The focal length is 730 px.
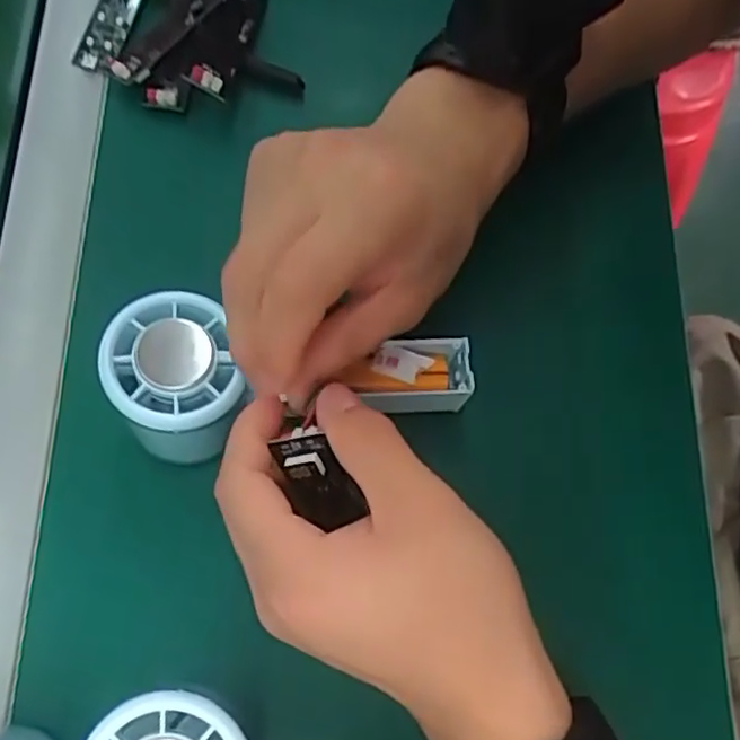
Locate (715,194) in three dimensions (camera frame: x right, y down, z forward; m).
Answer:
(0.679, -0.339, 1.516)

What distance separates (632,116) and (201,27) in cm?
22.9

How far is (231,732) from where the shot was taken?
9.06 inches

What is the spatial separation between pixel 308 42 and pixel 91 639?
34.5cm

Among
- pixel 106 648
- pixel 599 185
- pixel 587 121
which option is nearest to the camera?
pixel 106 648

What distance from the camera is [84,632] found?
0.979 ft

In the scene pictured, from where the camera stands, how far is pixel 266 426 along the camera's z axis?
0.253m

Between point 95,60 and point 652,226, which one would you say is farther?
point 652,226

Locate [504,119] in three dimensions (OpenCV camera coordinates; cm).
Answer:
(5.2, -9.7, 30.0)

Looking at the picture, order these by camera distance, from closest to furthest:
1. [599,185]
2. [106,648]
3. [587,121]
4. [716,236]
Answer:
1. [106,648]
2. [587,121]
3. [599,185]
4. [716,236]

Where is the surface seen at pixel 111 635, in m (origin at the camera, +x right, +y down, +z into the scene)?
(-0.111, 0.114, 0.301)

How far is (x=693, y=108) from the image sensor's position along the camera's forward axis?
73.2 cm

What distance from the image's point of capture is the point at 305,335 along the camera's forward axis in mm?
240

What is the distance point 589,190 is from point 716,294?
1.308 meters

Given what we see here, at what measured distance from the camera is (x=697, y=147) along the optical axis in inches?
31.08

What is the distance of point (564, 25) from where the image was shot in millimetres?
285

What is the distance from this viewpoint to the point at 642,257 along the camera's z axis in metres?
0.477

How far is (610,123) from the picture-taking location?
1.313 ft

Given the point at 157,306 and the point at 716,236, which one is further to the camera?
the point at 716,236

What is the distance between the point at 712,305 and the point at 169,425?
5.075 ft

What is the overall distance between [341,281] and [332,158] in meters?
0.050

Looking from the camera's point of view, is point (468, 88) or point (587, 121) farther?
point (587, 121)
